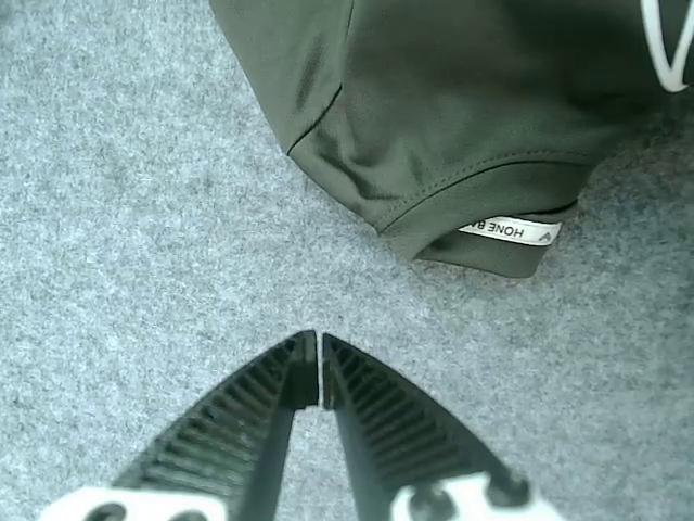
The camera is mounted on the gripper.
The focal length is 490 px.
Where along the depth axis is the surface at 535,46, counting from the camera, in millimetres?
164
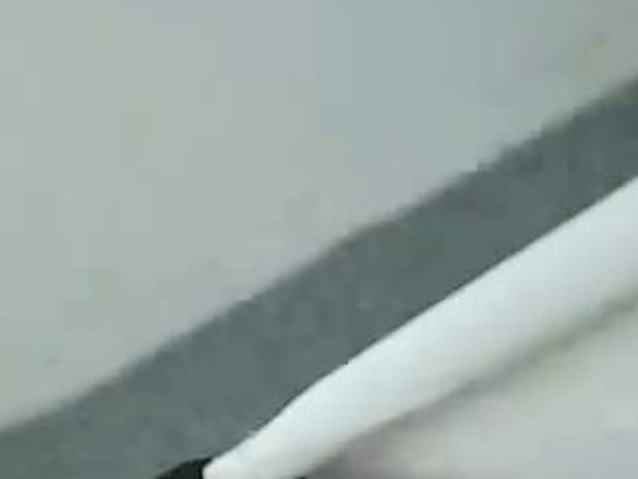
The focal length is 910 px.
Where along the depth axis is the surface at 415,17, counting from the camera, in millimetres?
501
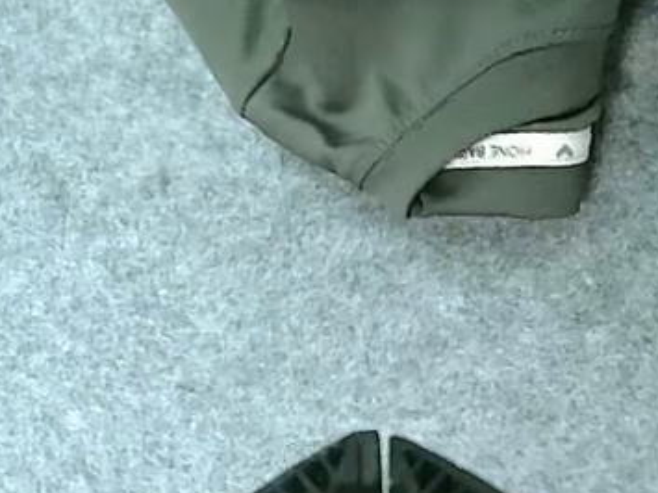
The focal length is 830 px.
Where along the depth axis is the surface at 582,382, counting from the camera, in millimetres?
265
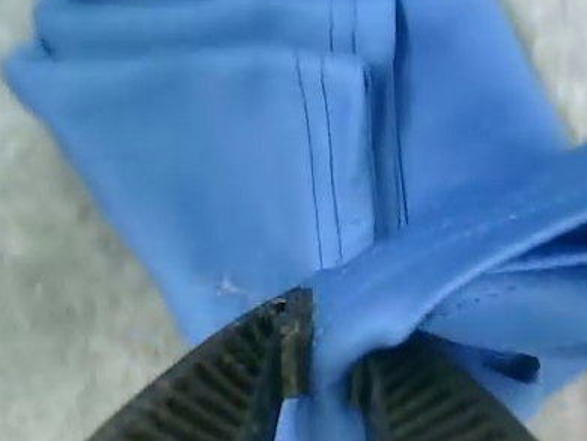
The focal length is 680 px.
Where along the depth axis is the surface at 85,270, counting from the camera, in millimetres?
220
